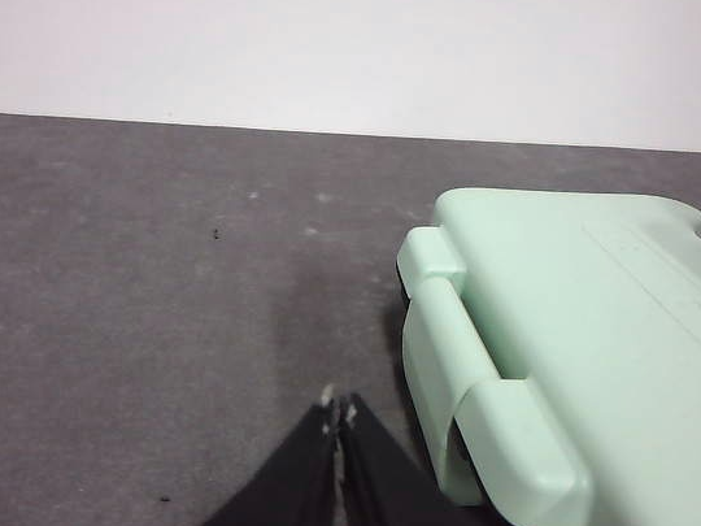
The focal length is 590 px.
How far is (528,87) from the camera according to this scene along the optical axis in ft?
2.358

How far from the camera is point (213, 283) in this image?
39.3cm

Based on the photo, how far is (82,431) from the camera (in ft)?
0.896

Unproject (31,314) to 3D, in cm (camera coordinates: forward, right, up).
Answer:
(34.3, -18.7, -3.0)

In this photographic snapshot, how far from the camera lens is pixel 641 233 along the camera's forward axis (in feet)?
1.043

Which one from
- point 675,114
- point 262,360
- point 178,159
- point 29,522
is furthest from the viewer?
point 675,114

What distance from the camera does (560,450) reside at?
0.185 meters

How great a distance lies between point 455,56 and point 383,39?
87 millimetres

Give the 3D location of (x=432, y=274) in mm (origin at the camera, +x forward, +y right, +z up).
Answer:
(283, 40, -6)

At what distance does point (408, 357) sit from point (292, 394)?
0.065m

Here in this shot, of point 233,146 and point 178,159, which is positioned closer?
point 178,159

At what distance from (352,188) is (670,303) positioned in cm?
34.8

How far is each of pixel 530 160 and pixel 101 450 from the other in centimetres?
56.8

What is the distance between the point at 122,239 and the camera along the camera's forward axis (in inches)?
16.97

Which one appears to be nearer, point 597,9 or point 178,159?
point 178,159

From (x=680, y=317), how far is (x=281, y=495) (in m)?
0.219

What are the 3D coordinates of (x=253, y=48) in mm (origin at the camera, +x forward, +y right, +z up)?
(648, -106, 234)

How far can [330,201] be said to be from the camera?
20.90 inches

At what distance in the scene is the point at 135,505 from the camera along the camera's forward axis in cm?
24.3

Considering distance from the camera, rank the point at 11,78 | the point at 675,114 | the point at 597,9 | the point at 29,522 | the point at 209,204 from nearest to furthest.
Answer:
the point at 29,522, the point at 209,204, the point at 11,78, the point at 597,9, the point at 675,114

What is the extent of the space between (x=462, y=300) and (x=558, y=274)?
4.4 centimetres

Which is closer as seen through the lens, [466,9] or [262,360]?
[262,360]

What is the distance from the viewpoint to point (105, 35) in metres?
0.619
